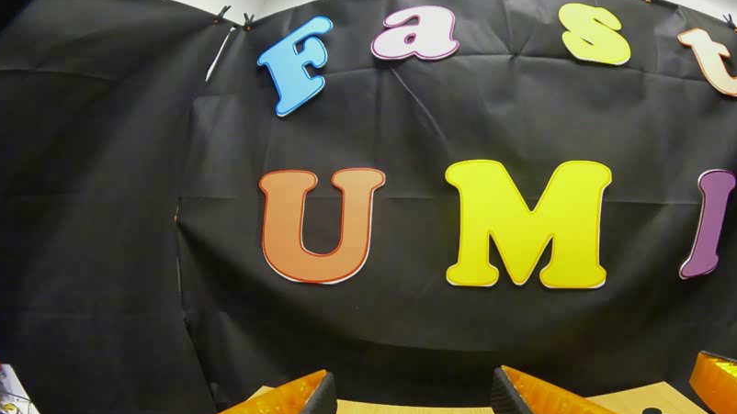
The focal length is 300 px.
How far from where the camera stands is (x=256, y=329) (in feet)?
2.047

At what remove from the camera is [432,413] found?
442 mm

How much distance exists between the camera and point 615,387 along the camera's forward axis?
15.44 inches

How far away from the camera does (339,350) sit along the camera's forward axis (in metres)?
0.554

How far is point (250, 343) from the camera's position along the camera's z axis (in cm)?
62.5

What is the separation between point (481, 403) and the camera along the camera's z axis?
0.481 m

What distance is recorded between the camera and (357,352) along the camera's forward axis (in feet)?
1.777

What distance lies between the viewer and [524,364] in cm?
45.6
